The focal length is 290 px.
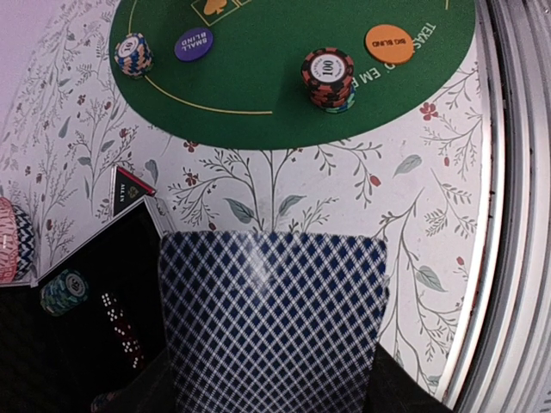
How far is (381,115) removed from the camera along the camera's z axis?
0.241 meters

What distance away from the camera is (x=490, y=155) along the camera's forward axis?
0.228 m

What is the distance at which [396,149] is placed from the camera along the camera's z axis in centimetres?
23.7

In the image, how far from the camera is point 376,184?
0.237m

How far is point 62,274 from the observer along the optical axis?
249 millimetres

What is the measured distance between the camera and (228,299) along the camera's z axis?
7.6cm

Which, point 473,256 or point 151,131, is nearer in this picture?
point 473,256

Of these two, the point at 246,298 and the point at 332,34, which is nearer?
the point at 246,298

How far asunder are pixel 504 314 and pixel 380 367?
0.231 meters

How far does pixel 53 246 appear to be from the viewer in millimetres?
302

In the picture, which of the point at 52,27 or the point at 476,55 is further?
the point at 52,27

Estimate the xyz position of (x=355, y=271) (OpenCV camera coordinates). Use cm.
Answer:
(2.2, 1.8, 7.3)

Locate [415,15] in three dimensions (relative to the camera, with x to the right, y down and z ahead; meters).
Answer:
(0.152, -0.200, 0.244)

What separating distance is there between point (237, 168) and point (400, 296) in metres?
0.182

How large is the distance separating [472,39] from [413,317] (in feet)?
0.943

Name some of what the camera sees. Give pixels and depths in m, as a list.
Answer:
- black-red triangle marker (128, 190): 0.279 m
- open black case (83, 331): 0.261 m
- orange disc (390, 41): 0.243 m
- purple disc (193, 45): 0.285 m

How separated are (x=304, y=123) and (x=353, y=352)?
0.213 metres

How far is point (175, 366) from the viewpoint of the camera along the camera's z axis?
72mm
